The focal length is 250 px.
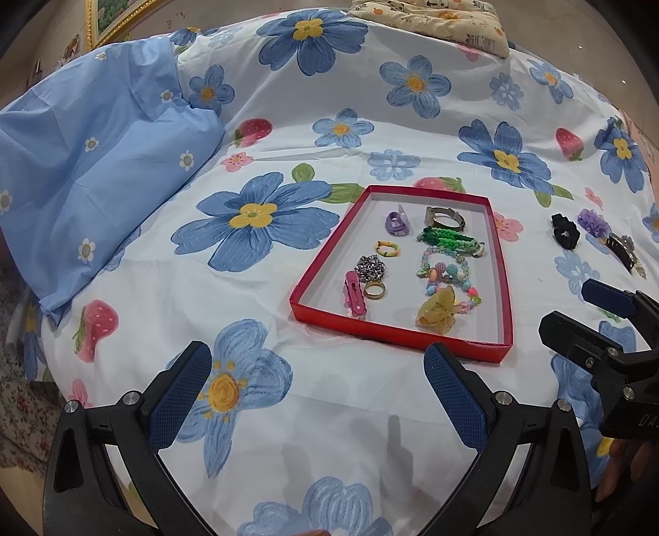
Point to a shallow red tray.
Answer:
(395,335)

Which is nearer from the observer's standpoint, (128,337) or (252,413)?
(252,413)

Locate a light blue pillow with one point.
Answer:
(94, 165)

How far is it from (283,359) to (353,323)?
7.0cm

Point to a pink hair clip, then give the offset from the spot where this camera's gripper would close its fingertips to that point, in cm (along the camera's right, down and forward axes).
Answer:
[353,294], offset (3.8, -1.1, 13.4)

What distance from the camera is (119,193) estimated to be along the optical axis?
1.260 feet

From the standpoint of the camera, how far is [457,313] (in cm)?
22.7

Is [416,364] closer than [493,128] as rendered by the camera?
Yes

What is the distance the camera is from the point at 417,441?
0.129 meters

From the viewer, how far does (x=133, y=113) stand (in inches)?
18.96

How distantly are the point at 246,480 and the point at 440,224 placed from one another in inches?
14.21

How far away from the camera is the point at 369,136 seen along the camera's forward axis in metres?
0.529

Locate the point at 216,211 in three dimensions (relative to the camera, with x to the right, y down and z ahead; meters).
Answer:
(-0.187, -0.110, 0.437)

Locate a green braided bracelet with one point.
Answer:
[449,243]

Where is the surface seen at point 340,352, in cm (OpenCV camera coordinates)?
(1.8, 6.4, 19.5)

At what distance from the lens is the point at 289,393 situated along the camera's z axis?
0.530ft

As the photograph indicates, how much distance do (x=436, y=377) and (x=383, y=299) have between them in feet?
0.557

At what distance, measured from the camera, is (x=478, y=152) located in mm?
483

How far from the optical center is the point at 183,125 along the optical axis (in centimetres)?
50.8

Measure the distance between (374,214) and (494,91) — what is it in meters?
0.536

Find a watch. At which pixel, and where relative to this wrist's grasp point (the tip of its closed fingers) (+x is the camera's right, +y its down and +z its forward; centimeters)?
(445, 218), offset (20.0, -11.8, 22.8)

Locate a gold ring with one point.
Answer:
(374, 290)

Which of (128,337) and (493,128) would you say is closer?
(128,337)
